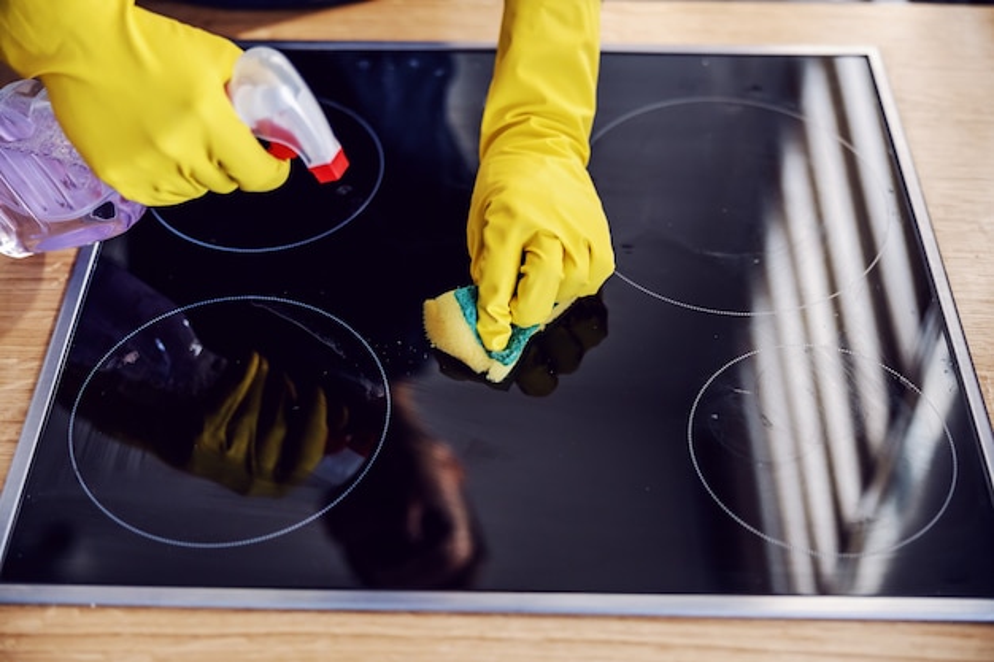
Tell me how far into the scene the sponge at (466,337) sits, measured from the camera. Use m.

Roughly 1.000 metres.

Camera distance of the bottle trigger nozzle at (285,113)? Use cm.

94.5 centimetres.

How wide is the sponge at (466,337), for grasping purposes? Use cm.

That'd be about 6.5 centimetres.

